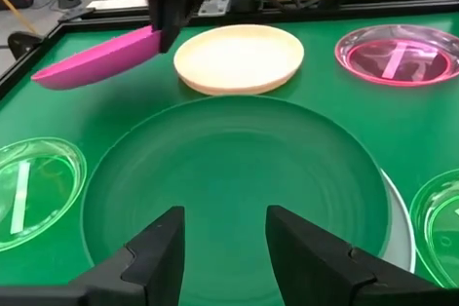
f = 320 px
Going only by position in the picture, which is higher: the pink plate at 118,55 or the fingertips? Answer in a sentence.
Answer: The pink plate at 118,55 is higher in the picture.
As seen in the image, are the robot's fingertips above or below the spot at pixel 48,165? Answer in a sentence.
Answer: The robot's fingertips appear below the spot at pixel 48,165 in the image.
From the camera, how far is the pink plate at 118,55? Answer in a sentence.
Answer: The picture puts the pink plate at 118,55 at a depth of 34 centimetres.
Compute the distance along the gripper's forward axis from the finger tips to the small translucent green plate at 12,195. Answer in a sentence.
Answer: The forward distance from the fingertips along the tool axis to the small translucent green plate at 12,195 is 22 centimetres.
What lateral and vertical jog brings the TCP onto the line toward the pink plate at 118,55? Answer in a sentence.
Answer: The lateral and vertical move bringing the gripper in line with the pink plate at 118,55 is 10 centimetres left and 6 centimetres up.
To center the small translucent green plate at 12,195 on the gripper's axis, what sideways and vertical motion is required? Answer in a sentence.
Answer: The alignment correction needed for the small translucent green plate at 12,195 in the end effector's frame is 21 centimetres left and 9 centimetres down.
